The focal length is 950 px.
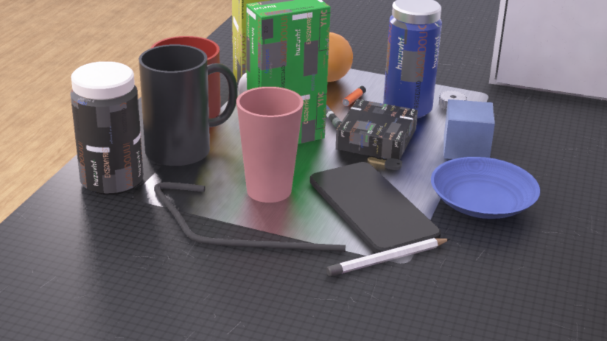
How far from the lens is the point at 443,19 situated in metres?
1.424

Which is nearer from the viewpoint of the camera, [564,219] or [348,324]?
[348,324]

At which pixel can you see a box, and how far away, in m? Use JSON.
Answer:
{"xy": [376, 129], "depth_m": 1.061}

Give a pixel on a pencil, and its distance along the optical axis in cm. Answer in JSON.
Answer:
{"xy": [384, 256], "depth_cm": 88.7}

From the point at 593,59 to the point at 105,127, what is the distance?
0.609m

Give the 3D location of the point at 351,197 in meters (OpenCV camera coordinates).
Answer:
(0.050, 0.027, 0.974)

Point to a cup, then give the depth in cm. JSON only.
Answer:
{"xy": [269, 140], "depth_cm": 92.9}

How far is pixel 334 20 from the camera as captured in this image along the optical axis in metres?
1.407

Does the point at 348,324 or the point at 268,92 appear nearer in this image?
the point at 348,324

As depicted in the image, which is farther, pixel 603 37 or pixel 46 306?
pixel 603 37

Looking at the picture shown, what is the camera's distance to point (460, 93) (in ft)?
3.868

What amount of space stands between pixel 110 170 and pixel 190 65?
0.160 meters

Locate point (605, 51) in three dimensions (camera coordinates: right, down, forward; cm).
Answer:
(37.1, -14.6, 115.9)

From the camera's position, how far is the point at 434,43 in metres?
1.097

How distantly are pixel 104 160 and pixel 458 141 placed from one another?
1.261 ft

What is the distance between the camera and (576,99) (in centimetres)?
120.3

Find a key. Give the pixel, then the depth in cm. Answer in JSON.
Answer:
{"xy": [387, 163], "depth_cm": 104.4}

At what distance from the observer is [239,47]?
117.2 centimetres

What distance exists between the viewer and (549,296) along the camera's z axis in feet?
2.804

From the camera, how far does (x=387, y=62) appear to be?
1124 millimetres

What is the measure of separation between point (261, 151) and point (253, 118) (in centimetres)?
3.8
